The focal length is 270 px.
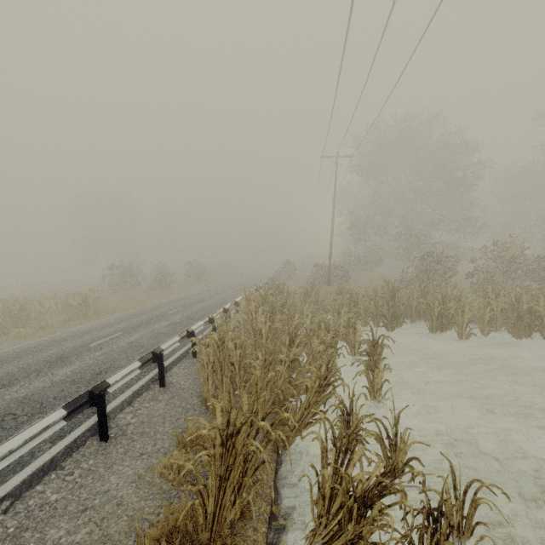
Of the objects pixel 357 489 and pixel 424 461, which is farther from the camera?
pixel 424 461

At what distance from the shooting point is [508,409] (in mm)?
6500

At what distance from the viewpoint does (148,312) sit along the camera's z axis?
1655 centimetres

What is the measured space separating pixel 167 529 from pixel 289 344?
4199mm

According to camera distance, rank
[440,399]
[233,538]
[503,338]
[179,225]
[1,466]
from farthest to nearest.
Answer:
1. [179,225]
2. [503,338]
3. [440,399]
4. [1,466]
5. [233,538]

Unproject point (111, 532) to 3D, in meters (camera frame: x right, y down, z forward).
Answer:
(-1.88, 3.04, 3.19)

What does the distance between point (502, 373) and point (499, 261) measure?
11117mm

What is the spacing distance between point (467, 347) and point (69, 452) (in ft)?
38.3

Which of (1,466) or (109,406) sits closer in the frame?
(1,466)

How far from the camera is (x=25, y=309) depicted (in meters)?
15.9

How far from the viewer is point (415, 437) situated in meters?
5.70

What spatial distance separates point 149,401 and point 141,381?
0.95 metres

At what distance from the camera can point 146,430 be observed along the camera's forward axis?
512 cm

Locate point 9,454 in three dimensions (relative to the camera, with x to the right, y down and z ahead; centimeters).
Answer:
(-345, 239, 358)

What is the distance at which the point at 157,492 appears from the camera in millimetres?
3711

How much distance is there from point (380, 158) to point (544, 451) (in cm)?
2897

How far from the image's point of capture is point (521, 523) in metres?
3.82

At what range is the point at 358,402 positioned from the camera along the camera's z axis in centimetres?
716

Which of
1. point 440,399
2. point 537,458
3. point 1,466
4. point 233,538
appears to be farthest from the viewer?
point 440,399

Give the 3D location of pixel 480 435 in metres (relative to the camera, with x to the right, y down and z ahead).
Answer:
(4.31, 3.38, 5.64)
